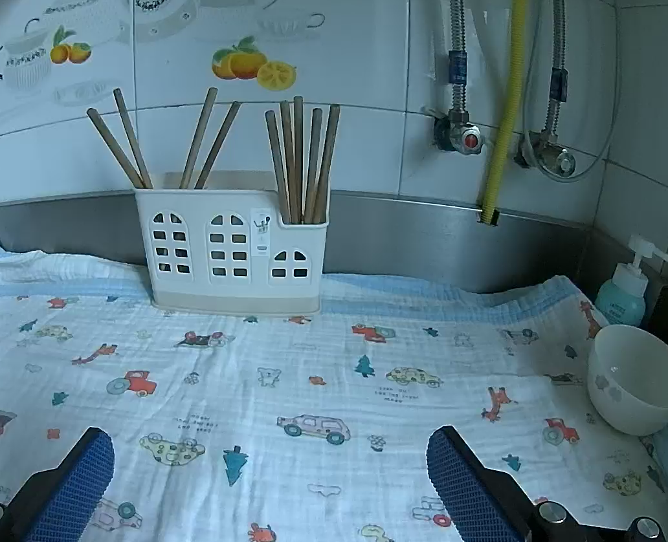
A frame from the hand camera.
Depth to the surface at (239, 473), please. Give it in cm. ~23.9 cm
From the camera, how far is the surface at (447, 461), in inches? ~3.6 in
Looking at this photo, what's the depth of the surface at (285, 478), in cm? ~24.1 cm
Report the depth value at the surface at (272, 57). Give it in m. ~0.420 m
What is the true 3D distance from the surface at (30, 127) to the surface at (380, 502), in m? ~0.605 m
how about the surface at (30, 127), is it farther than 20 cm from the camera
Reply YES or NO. YES
